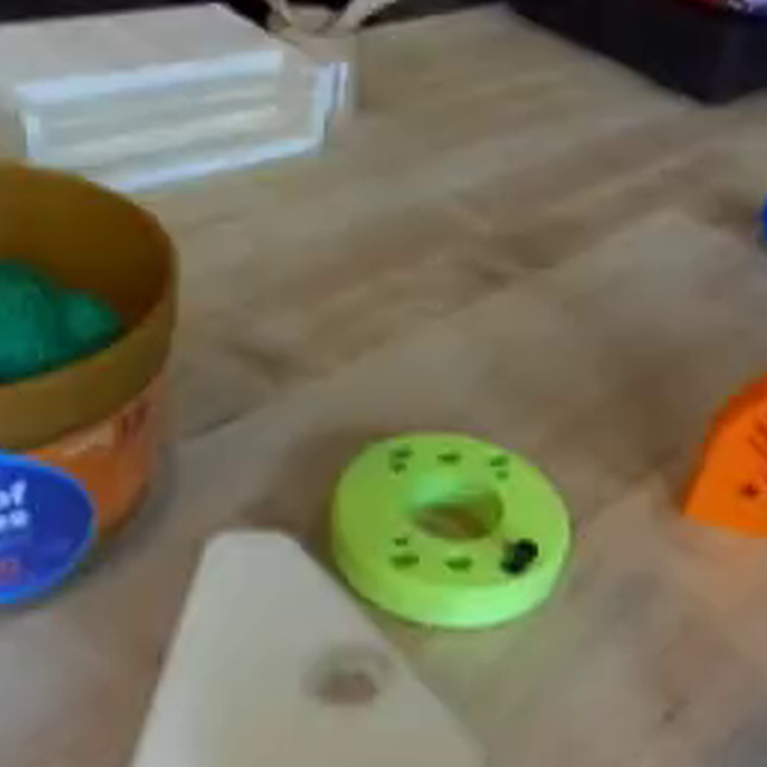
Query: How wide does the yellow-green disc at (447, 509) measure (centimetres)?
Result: 8.6 centimetres
